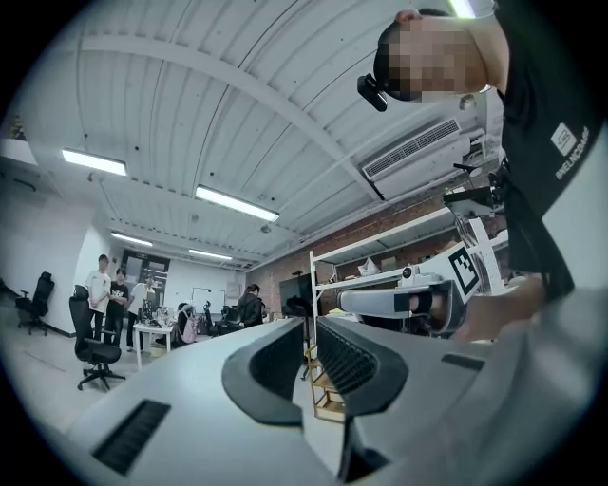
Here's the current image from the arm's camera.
Operator: I'm checking: point 380,228 further than 3 m from the camera?
A: Yes
B: No
Robot: B
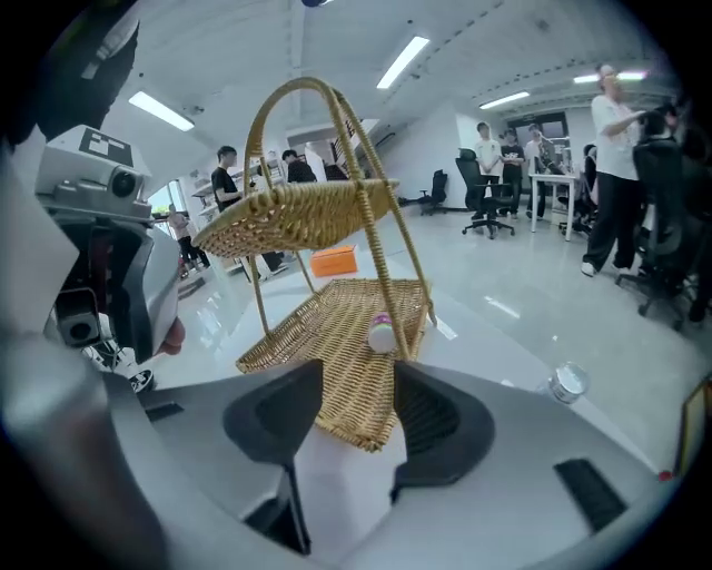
Operator: I'm checking: point 396,256 further than 1.3 m from the camera?
A: Yes
B: No
Robot: A
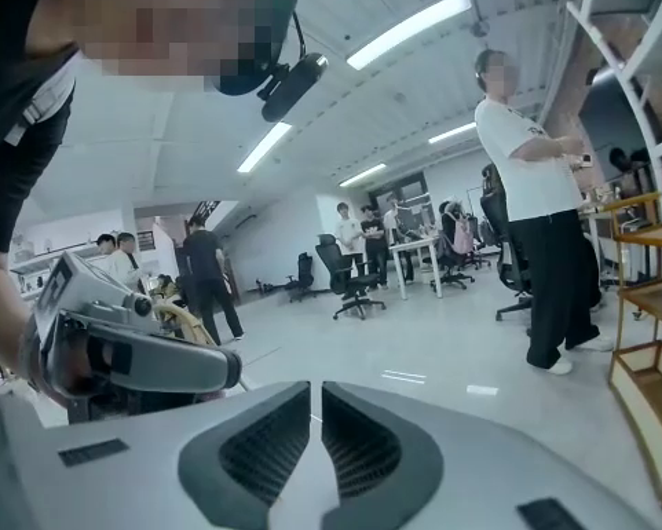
Operator: I'm checking: point 332,156 further than 7 m from the camera?
A: No
B: Yes
Robot: A
